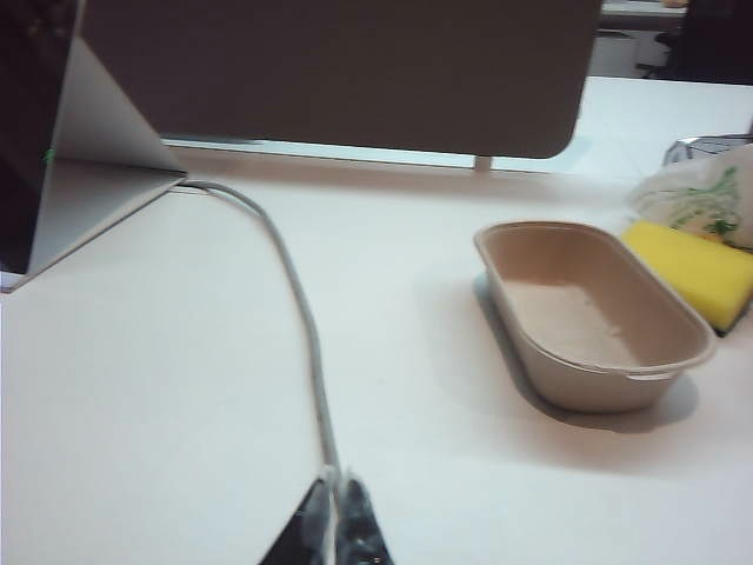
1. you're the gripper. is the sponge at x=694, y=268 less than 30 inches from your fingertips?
yes
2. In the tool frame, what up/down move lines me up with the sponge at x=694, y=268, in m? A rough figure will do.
Move the gripper 0.08 meters down.
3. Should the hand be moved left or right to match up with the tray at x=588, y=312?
My answer: right.
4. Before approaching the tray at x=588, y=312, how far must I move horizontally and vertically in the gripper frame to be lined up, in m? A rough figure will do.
It's 0.17 meters right and 0.11 meters down in the gripper's frame.
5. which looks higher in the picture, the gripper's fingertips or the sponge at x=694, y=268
The sponge at x=694, y=268 is higher in the picture.
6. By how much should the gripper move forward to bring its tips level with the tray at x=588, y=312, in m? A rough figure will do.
Around 0.29 meters to go.
